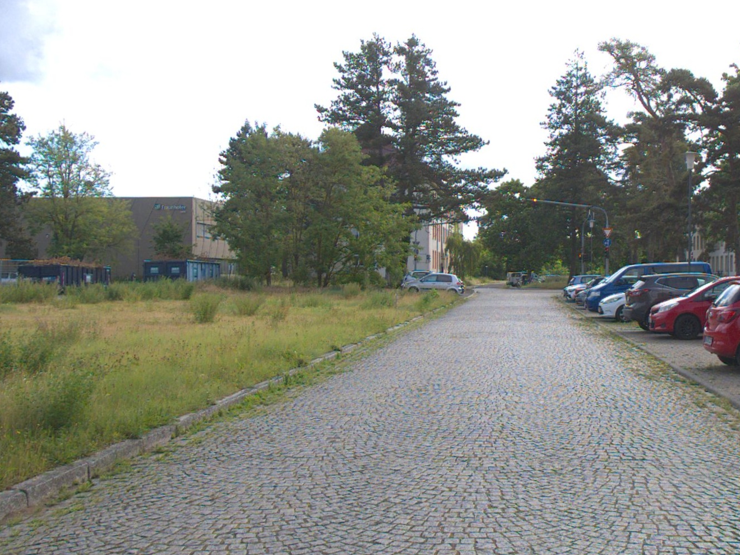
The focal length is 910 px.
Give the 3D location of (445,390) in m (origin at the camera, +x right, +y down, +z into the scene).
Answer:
(0.98, 1.38, 11.58)

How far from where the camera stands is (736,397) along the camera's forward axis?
1112 centimetres

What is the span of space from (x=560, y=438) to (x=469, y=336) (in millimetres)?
13893

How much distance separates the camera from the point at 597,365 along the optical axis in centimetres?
1465

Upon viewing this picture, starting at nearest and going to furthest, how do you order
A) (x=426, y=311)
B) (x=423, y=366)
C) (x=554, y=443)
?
(x=554, y=443) < (x=423, y=366) < (x=426, y=311)

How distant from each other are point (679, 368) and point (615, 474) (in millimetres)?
9047

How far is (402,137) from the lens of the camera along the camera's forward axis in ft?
256

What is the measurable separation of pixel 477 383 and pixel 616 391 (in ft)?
6.21

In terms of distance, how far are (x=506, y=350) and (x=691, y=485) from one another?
11.1 meters

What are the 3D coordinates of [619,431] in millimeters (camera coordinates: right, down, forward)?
(2350, 1390, 8388)

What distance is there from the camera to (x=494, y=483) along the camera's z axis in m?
6.40

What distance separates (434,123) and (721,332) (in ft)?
205

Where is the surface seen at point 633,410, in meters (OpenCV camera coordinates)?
(2.89, 1.39, 9.75)

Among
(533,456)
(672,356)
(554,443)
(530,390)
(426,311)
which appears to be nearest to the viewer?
(533,456)

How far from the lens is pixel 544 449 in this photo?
7.64 m

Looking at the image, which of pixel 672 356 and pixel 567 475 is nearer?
pixel 567 475

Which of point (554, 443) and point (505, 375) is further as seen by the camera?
point (505, 375)

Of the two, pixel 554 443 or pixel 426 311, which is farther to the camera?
pixel 426 311

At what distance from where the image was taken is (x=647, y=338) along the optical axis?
72.4ft

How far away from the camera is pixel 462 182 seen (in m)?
78.7

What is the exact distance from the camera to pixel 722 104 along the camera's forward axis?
54.3 m

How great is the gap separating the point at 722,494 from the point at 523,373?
7.19 m

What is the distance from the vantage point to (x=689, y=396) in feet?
37.5
